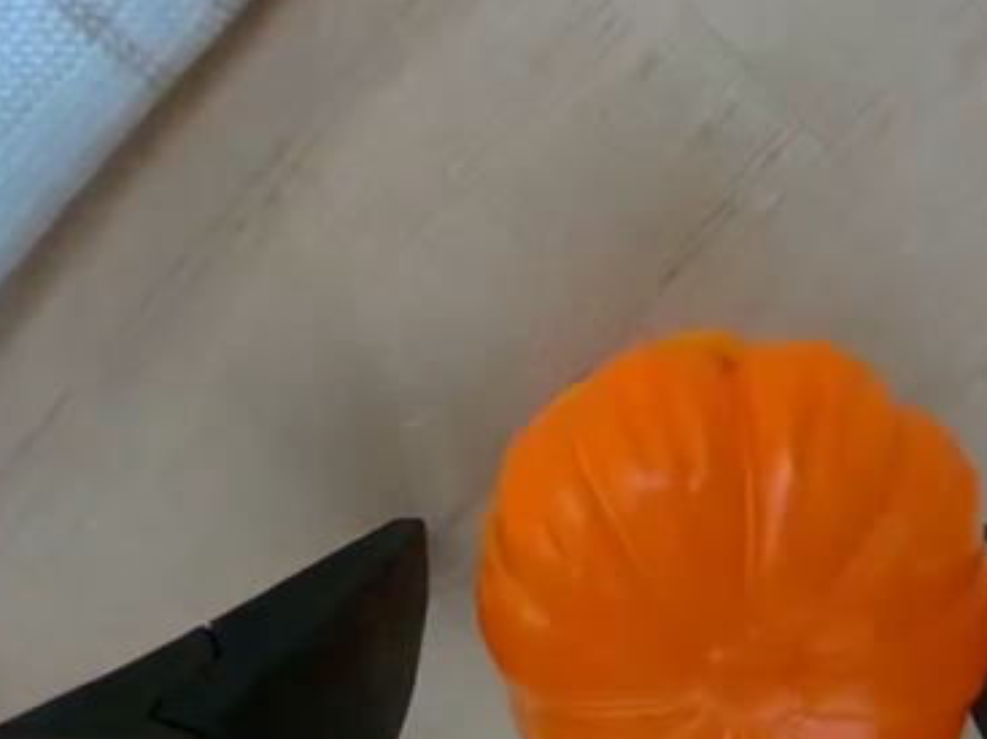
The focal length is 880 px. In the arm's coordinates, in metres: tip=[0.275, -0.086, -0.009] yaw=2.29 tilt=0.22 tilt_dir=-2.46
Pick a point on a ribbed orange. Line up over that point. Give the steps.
Ribbed orange: at (734, 581)
Spot straight below the gripper: (660, 554)
Gap right in the picture ≈ 0.003 m
Gap up in the picture ≈ 0.009 m, after correcting for the viewing angle (in raw pixels, the point is below the landing spot)
Picture right, in the arm's axes = (cos(yaw), sin(yaw)) = (cos(2.29), sin(2.29)) = (-0.659, 0.752)
Picture up, in the arm's axes = (-sin(yaw), cos(yaw)) = (-0.752, -0.659)
Move = gap right × picture right + gap up × picture up = 0.003 × (-0.659, 0.752) + 0.009 × (-0.752, -0.659) = (-0.009, -0.004) m
Goal = tip + move = (0.275, -0.086) + (-0.009, -0.004) = (0.266, -0.090) m
Distance to move = √((-0.009)² + (-0.004)²) = 0.010 m
Lined up before moving (within 0.02 m)? 0.010 < 0.02, so yes
